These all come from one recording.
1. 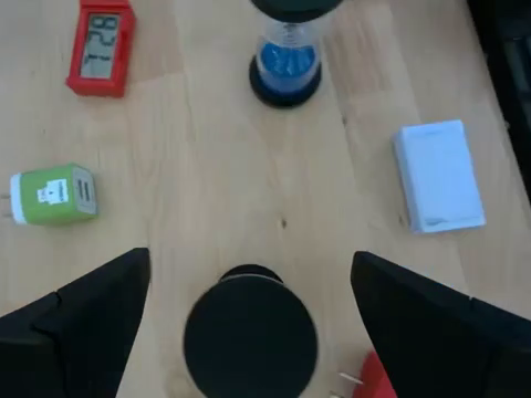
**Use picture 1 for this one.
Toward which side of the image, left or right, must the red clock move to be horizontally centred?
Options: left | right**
right

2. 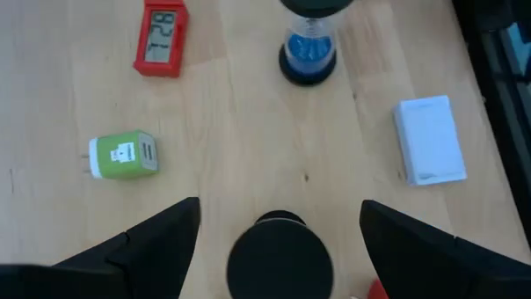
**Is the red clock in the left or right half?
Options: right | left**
left

